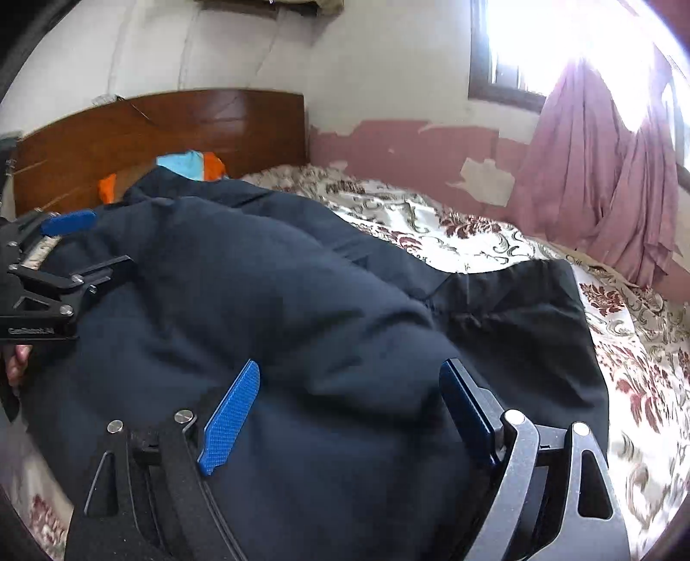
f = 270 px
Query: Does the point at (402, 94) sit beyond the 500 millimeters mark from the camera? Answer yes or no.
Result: yes
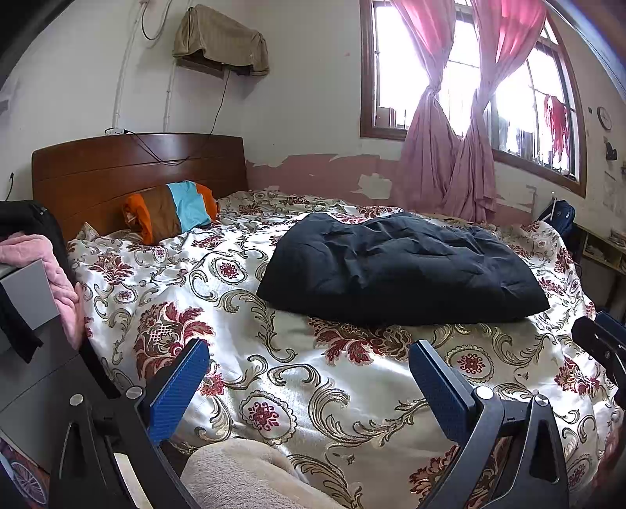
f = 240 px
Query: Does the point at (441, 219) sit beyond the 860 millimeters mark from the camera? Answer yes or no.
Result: yes
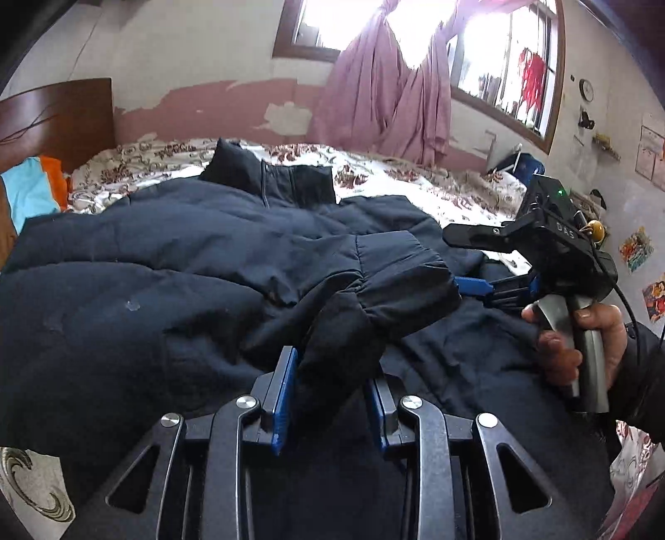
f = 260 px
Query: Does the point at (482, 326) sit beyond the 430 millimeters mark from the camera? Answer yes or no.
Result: no
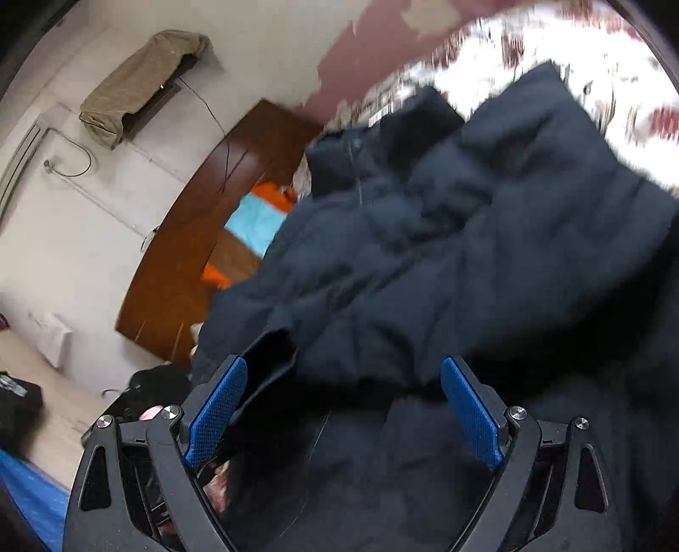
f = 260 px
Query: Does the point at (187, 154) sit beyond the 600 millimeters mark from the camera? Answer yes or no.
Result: yes
